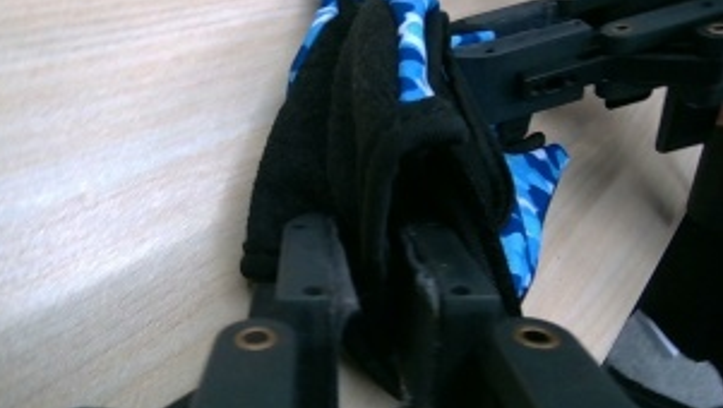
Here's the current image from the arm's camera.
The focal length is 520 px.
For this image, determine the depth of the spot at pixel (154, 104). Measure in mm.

~115 mm

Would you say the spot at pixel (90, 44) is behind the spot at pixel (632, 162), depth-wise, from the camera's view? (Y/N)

N

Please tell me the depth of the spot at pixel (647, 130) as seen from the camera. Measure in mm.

~274 mm

